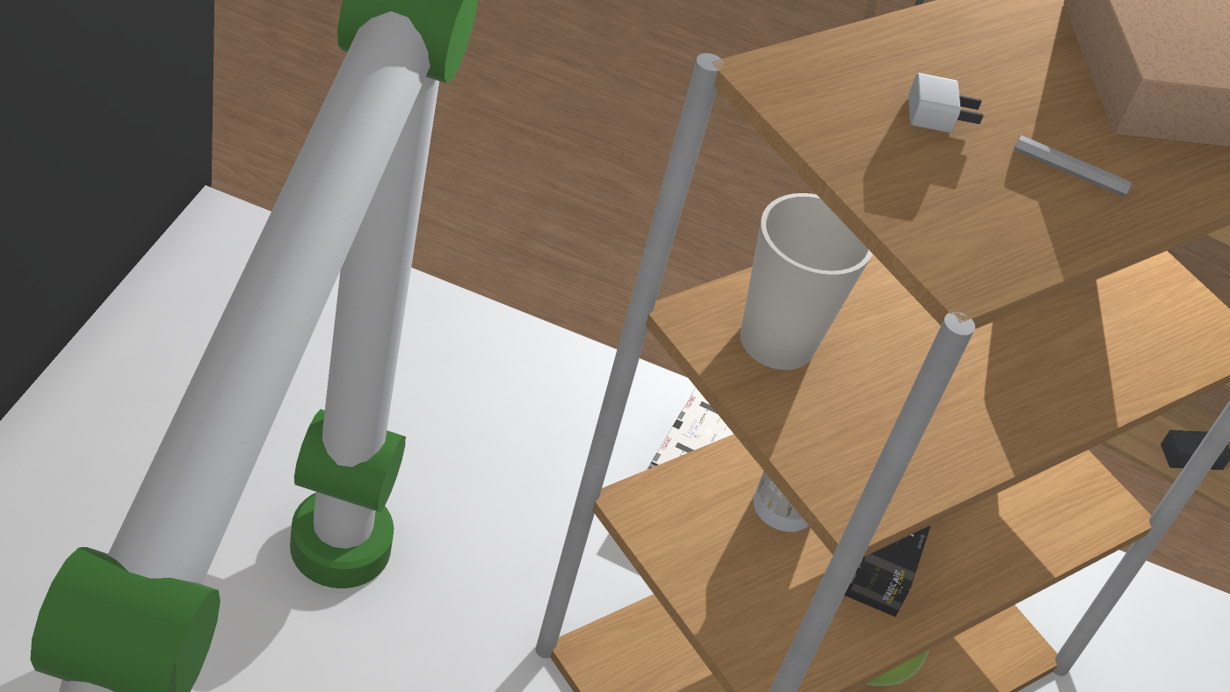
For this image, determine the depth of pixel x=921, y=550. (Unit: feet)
around 3.9 feet
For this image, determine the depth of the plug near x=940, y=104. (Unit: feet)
around 3.0 feet
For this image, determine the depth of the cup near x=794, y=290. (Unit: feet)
around 3.3 feet
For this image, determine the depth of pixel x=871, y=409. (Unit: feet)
around 3.5 feet
